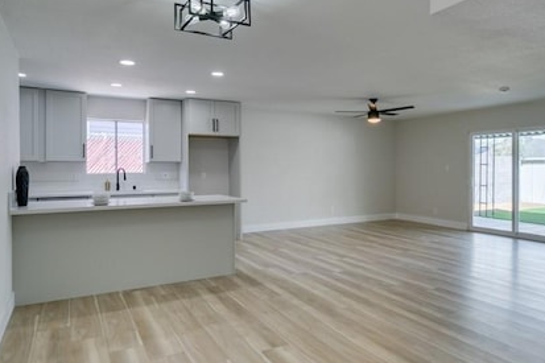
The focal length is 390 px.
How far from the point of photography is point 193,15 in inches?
84.6

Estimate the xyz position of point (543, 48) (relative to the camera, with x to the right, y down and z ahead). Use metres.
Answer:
(2.44, -1.20, 3.39)

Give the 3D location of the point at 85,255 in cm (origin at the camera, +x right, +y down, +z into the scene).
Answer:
(-195, 76, 414)

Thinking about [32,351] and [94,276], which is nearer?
[32,351]

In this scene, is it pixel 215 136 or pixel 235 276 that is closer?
pixel 235 276

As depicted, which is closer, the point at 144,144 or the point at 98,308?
the point at 98,308

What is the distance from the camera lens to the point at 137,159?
691 cm

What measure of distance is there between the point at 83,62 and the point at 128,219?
1.82 meters

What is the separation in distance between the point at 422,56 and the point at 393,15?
4.15 ft

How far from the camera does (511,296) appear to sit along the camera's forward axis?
4.08 meters

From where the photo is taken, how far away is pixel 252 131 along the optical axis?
25.7ft

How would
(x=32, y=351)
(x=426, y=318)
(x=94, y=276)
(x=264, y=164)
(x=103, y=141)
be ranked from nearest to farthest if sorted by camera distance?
(x=32, y=351)
(x=426, y=318)
(x=94, y=276)
(x=103, y=141)
(x=264, y=164)

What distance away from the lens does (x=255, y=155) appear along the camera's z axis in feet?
25.9

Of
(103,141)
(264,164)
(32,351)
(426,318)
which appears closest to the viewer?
(32,351)

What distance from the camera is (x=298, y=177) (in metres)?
8.44

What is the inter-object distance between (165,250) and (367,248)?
331 cm

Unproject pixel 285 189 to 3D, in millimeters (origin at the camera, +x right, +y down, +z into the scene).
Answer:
(289, 151, 8269)

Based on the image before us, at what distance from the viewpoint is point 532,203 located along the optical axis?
7.12m

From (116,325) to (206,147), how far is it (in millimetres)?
4436

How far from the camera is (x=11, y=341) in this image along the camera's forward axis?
309 cm

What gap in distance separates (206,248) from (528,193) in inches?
238

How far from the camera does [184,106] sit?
674 centimetres

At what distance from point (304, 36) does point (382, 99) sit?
3.61m
